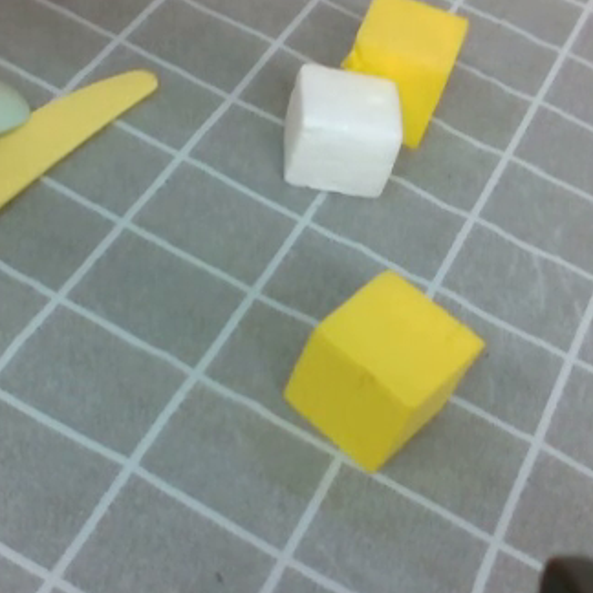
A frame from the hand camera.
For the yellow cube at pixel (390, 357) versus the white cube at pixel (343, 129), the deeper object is the white cube.
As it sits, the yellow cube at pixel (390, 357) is 3.6 cm tall.
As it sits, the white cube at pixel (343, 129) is 3.0 cm tall.
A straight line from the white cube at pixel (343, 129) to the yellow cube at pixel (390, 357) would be 10.0 cm long.
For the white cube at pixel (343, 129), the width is 3.9 cm.
